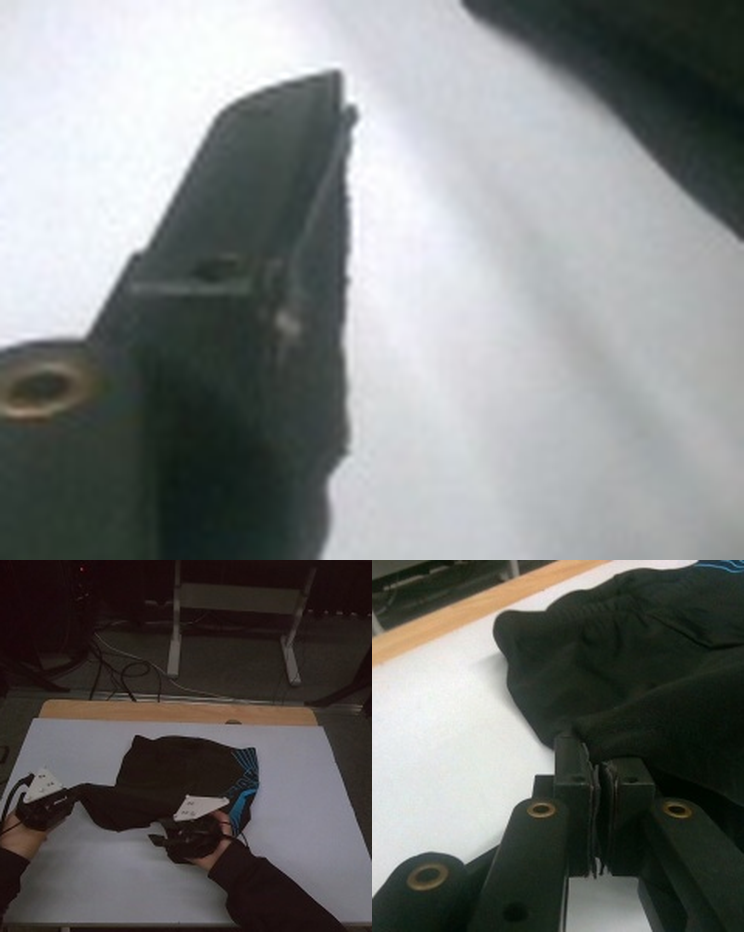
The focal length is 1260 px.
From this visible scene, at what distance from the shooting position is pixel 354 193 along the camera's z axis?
18.3cm

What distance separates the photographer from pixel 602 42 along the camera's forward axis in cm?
18.2

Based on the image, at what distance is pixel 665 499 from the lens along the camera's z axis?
6.08 inches

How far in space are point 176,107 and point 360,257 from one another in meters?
0.04

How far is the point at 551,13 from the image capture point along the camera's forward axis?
186 mm

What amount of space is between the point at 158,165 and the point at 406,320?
0.155ft

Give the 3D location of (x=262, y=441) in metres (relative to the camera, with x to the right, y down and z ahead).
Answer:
(-0.006, 0.009, 0.075)

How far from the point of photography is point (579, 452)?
159 mm

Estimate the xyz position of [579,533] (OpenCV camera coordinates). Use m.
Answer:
(0.025, 0.030, 0.154)

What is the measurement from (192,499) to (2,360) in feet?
0.04

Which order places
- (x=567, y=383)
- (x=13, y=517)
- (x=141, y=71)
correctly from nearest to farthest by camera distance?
(x=13, y=517) → (x=567, y=383) → (x=141, y=71)

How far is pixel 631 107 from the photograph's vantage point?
0.18 metres

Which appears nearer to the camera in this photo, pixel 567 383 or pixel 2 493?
pixel 2 493

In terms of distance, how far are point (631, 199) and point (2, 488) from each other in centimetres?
12.6

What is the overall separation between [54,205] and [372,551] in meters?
0.07

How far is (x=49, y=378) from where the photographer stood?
71 millimetres

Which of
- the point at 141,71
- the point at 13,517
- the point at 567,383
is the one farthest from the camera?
the point at 141,71

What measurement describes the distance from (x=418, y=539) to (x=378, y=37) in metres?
0.08

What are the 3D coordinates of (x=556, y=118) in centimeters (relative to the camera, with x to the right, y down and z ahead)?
(2.8, -2.4, 18.4)

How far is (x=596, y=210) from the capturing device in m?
0.17

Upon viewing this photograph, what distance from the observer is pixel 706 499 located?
0.15 metres

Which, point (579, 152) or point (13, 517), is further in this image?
point (579, 152)
